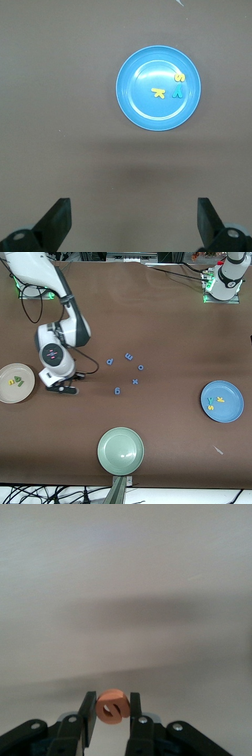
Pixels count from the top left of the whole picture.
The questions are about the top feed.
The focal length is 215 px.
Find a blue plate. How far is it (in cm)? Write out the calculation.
Location: (147, 104)
Endpoints: (158, 45), (158, 131)
Size in the image = 131 - 45 = 86 px
Actual size ≈ 19.8 cm
Distance from the camera = focal length × actual size / size in the image = 215 × 19.8 / 86 = 49.5 cm
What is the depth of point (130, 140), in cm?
54.0
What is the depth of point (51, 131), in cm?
54.2
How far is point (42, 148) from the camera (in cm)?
54.9
